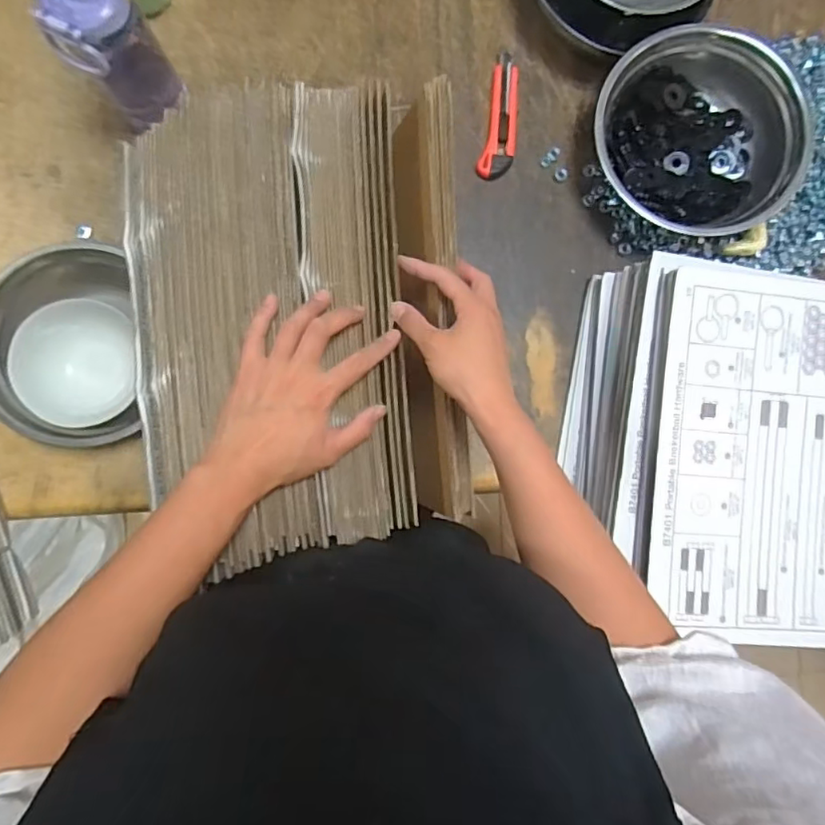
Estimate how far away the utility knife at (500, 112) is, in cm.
72.8
